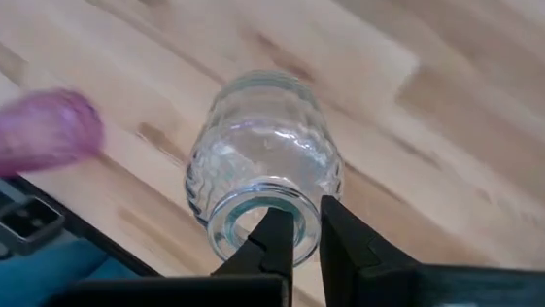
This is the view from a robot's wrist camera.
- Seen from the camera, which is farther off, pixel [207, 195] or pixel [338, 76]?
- pixel [338, 76]
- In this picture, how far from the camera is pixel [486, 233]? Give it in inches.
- 9.3 inches
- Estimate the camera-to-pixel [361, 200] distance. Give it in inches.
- 10.0 inches
